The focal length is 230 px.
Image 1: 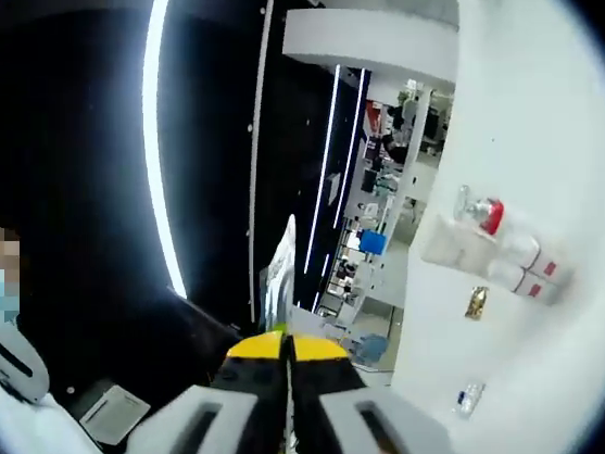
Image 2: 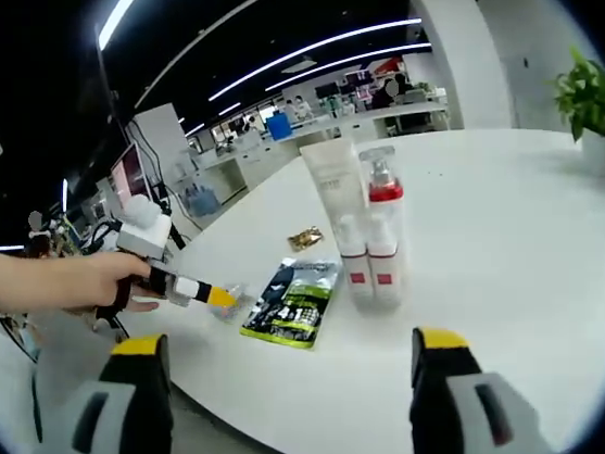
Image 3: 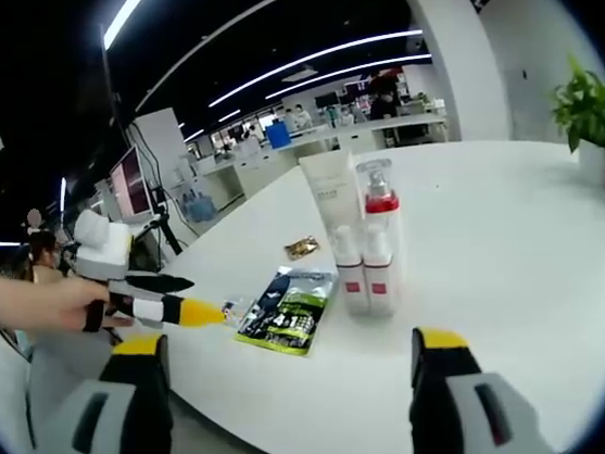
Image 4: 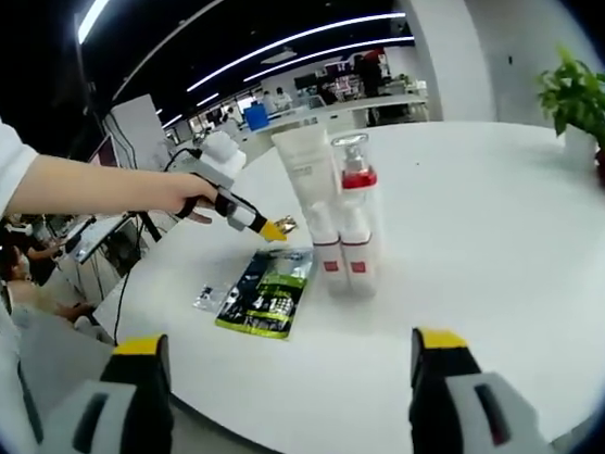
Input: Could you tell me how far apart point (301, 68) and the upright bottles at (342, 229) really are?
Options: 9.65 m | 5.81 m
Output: 5.81 m
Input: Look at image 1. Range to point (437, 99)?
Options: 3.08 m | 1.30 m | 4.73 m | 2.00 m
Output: 2.00 m
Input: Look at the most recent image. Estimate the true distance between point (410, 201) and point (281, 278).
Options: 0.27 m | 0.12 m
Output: 0.27 m
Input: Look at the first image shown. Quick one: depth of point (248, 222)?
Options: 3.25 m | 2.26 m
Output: 3.25 m
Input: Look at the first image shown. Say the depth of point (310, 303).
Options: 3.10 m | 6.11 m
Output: 6.11 m
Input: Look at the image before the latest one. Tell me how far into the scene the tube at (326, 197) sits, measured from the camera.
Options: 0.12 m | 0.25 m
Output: 0.25 m
